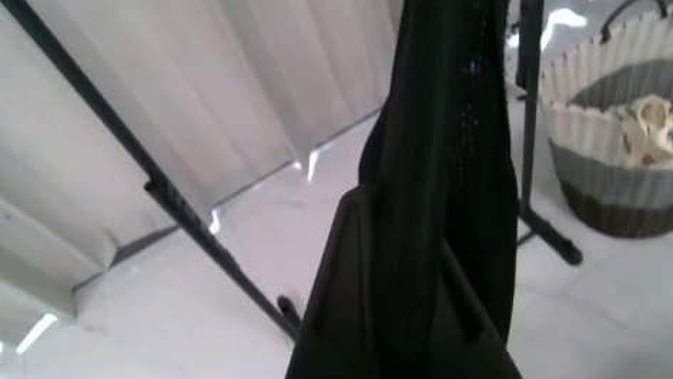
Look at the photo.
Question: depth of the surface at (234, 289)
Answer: 1.424 meters

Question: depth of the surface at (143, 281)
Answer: 1.534 meters

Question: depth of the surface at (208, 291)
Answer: 1.445 meters

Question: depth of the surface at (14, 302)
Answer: 1.391 meters

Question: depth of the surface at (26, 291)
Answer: 1.370 meters

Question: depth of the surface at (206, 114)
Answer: 1.426 meters

